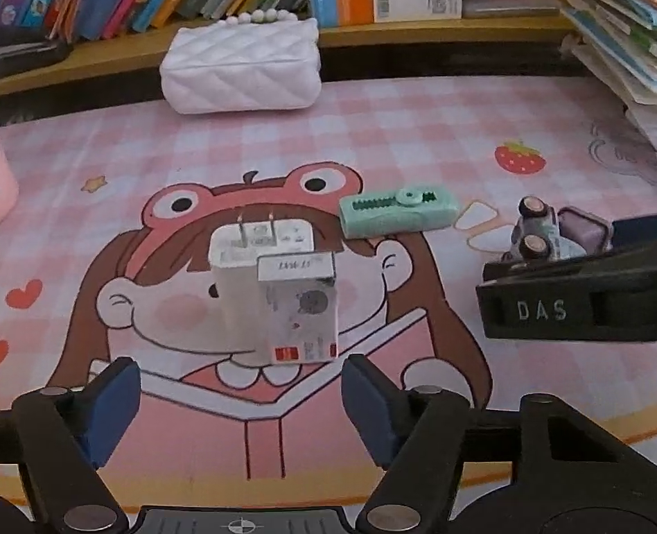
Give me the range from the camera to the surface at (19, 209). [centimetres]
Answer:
32 cm or so.
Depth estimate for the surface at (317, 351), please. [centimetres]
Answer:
The camera is 22 cm from the surface at (317, 351).
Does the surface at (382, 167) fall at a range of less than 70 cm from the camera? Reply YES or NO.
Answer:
YES
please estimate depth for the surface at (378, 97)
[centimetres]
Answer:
It's roughly 41 cm from the lens.
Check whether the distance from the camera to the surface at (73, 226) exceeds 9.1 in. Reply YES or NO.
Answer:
YES
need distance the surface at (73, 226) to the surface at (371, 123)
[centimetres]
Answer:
Close to 22 cm.
